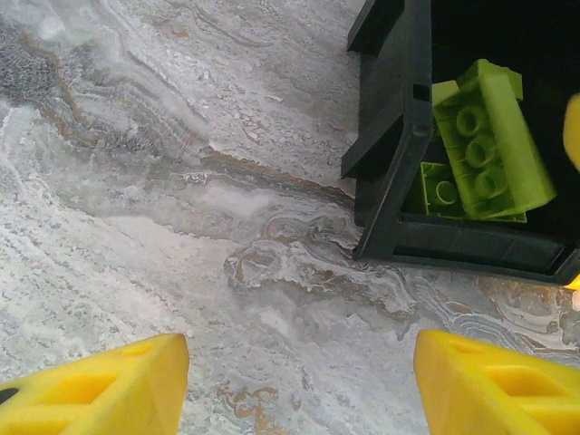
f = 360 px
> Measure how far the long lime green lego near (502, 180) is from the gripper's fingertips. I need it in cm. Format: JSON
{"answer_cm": 14.2}
